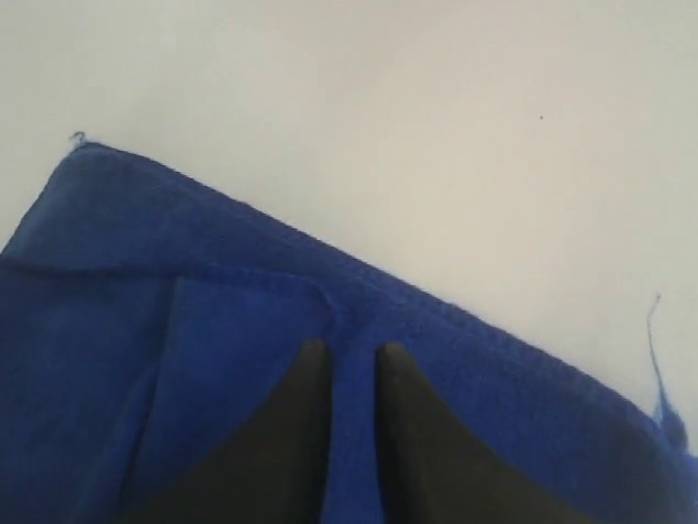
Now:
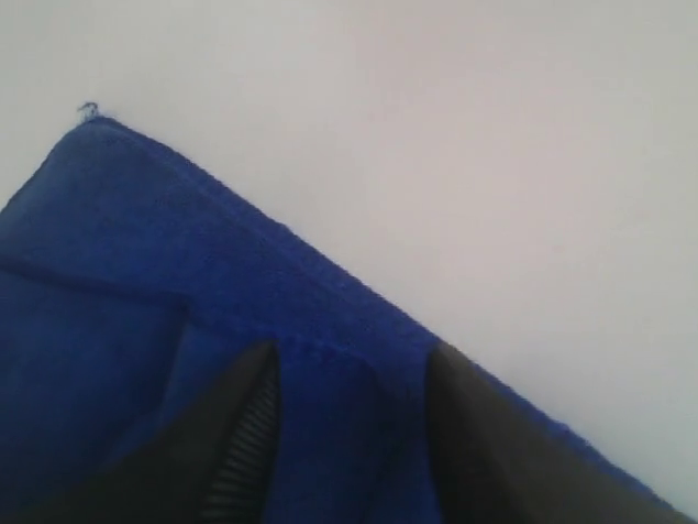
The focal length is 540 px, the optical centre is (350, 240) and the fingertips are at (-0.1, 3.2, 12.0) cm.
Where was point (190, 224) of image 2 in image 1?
[173, 213]
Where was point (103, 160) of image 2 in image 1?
[96, 176]
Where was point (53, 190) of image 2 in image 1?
[57, 206]
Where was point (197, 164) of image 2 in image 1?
[171, 168]
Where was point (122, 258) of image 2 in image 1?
[121, 247]
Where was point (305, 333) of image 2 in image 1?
[265, 269]
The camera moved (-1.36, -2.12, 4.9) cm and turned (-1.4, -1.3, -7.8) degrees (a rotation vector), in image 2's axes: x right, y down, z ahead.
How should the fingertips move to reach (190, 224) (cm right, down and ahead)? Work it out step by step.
Same point in image 1: (173, 213)
Lens distortion: small
Without the rotation = (173, 213) rotated by (1.4, 1.3, 7.8) degrees = (192, 177)
Disparity in y = 177 − 224 = -47 px
Pixels from centre = 177 − 240 = -63 px
Depth = (focal length × move down − pixels from centre × move ahead) / disparity = (540 × (-2.12) − (-63) × 4.9) / (-47) = (-1144.8 − (-308.7)) / (-47) = -836.1 / (-47) = 17.8 cm
Right of the camera = (x − centre x) × depth / focal length = (190 − 350) × 17.8 / 540 = -5.3 cm
Down from the camera = (y − centre y) × depth / focal length = (224 − 240) × 17.8 / 540 = -0.5 cm
Offset = (right, down, depth) − fingertips = (-5.3, -0.5, 17.8) − (-0.1, 3.2, 12.0) = (-5.2, -3.7, 5.8) cm
Between the fingers? no
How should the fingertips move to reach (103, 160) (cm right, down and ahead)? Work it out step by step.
Same point in image 1: (96, 176)
Lens distortion: small
Without the rotation = (96, 176) rotated by (1.4, 1.3, 7.8) degrees = (122, 130)
Disparity in y = 130 − 160 = -30 px
Pixels from centre = 130 − 240 = -110 px
Depth = (focal length × move down − pixels from centre × move ahead) / disparity = (540 × (-2.12) − (-110) × 4.9) / (-30) = (-1144.8 − (-539)) / (-30) = -605.8 / (-30) = 20.2 cm
Right of the camera ≈ -9.1 cm
Down from the camera ≈ -2.9 cm
Offset = (right, down, depth) − fingertips = (-9.1, -2.9, 20.2) − (-0.1, 3.2, 12.0) = (-9.0, -6.1, 8.2) cm
Between the fingers? no
